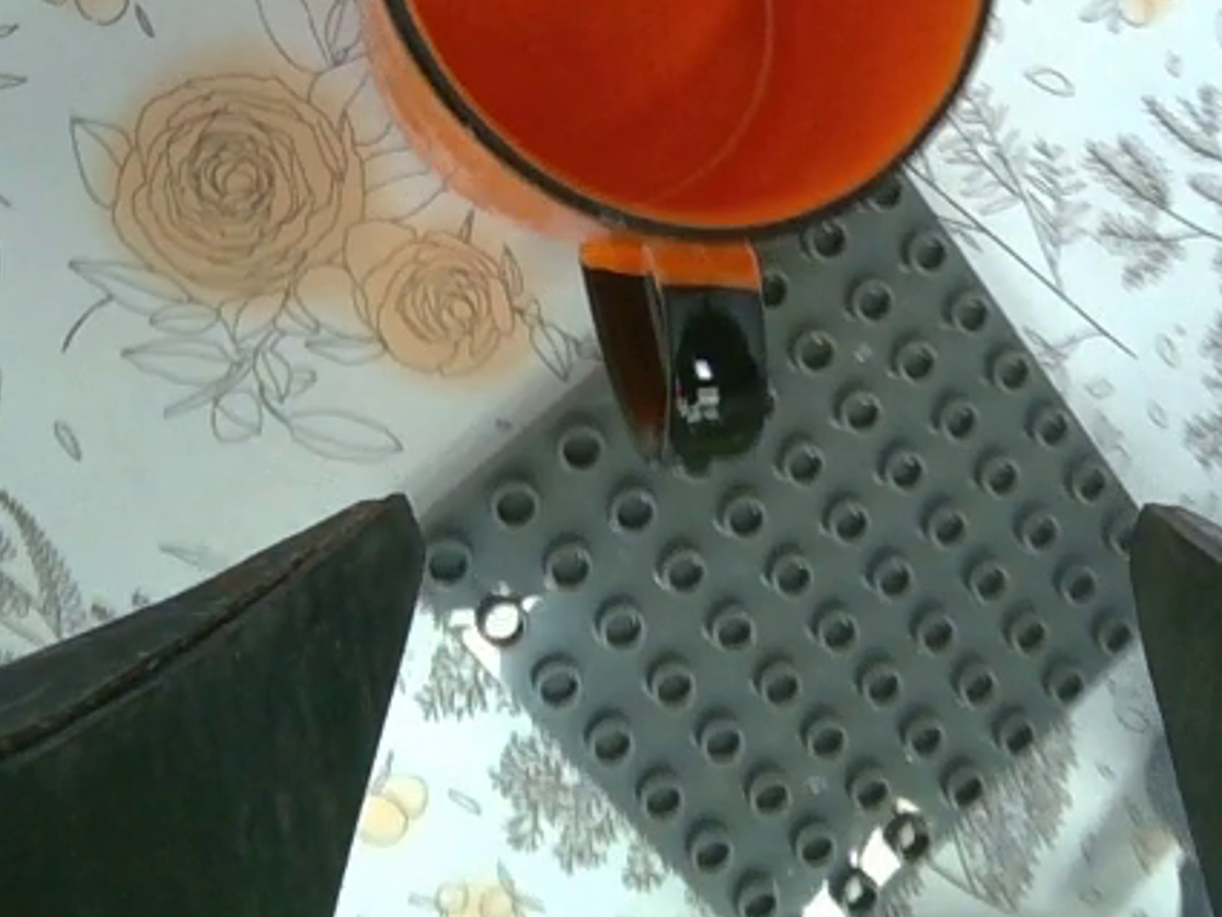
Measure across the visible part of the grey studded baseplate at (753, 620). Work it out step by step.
Real size ~ 12.4 cm
Edges: (589, 773), (1037, 359)
Size in the image = sqrt((1037 - 589)**2 + (773 - 359)**2) = 610 px
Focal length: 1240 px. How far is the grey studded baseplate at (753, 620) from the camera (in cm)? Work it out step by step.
Distance from the camera = focal length * real size / size in the image = 1240 * 12.4 / 610 = 25.2 cm
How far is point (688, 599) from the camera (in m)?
0.243
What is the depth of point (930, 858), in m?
0.278
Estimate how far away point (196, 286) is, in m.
0.219
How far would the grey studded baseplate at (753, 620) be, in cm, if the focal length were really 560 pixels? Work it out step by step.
Distance from the camera = focal length * real size / size in the image = 560 * 12.4 / 610 = 11.4 cm
